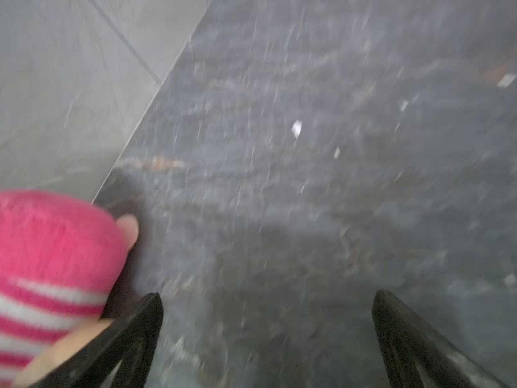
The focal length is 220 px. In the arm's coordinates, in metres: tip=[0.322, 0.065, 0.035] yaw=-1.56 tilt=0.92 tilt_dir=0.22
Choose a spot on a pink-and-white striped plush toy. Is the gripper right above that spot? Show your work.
Pink-and-white striped plush toy: pixel (24, 269)
Going straight down, the gripper lands at: (284, 306)
Gap right in the image ≈ -0.122 m
Gap up in the image ≈ 0.016 m
Image right, in the arm's axes = (cos(yaw), sin(yaw)) = (cos(-1.56), sin(-1.56)) = (0.011, -1.000)
Image up, in the arm's axes = (-sin(yaw), cos(yaw)) = (1.000, 0.011)
Move = gap right * image right + gap up * image up = -0.122 * (0.011, -1.000) + 0.016 * (1.000, 0.011) = (0.015, 0.122) m
Goal = tip + move = (0.322, 0.065) + (0.015, 0.122) = (0.337, 0.187) m
Length of the move = sqrt(0.015^2 + 0.122^2) = 0.123 m
Lined up (within 0.02 m)? 0.123 >= 0.02, so no
